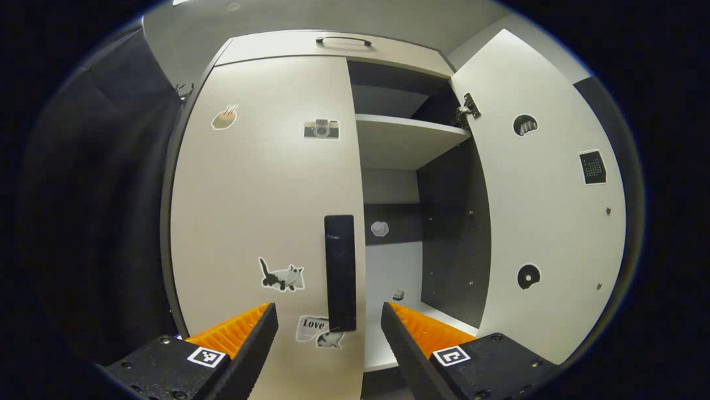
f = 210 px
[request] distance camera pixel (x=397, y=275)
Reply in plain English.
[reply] The depth of pixel (x=397, y=275) is 55.0 centimeters.
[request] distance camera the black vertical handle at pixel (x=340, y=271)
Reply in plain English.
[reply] The depth of the black vertical handle at pixel (x=340, y=271) is 19.8 centimeters.
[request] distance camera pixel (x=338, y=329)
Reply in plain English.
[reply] The depth of pixel (x=338, y=329) is 18.7 centimeters.
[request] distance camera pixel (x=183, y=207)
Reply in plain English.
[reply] The depth of pixel (x=183, y=207) is 19.7 centimeters.
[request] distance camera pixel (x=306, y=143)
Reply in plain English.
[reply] The depth of pixel (x=306, y=143) is 25.0 centimeters.
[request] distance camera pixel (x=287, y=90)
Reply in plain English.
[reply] The depth of pixel (x=287, y=90) is 26.1 centimeters.
